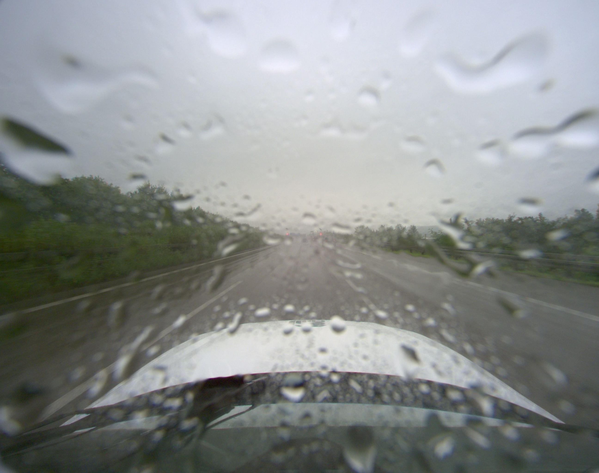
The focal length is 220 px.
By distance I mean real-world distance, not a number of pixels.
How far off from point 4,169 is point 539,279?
4696 cm

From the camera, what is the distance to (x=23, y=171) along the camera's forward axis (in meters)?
26.4

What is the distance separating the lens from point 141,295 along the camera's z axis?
9497 millimetres

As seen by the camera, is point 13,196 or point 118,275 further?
point 13,196

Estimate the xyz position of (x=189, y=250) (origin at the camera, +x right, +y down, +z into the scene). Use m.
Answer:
(-6.75, 0.88, 13.22)

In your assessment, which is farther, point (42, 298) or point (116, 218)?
point (116, 218)

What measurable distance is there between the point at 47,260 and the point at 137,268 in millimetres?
2778

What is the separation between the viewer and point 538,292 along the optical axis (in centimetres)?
589

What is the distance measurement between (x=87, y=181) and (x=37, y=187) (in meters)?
7.18

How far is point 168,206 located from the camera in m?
47.0

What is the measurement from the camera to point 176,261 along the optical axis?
11837 mm

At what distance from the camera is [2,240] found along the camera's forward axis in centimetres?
570

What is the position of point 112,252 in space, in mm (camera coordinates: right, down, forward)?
(-7543, 688, 8838)

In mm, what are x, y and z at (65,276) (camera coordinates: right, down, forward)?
(-6596, 1120, 6209)

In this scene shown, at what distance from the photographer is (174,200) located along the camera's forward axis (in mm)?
47363

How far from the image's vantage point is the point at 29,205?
22909mm

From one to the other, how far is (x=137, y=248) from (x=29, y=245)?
3339mm

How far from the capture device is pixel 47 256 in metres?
6.45

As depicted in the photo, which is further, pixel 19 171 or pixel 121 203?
pixel 121 203

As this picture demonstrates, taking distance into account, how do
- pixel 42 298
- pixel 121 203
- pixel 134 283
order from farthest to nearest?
pixel 121 203 > pixel 134 283 > pixel 42 298

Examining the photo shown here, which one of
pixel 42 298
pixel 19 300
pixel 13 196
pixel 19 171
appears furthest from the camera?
pixel 19 171

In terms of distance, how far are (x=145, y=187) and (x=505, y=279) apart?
53430 millimetres

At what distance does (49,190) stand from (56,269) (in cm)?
3062
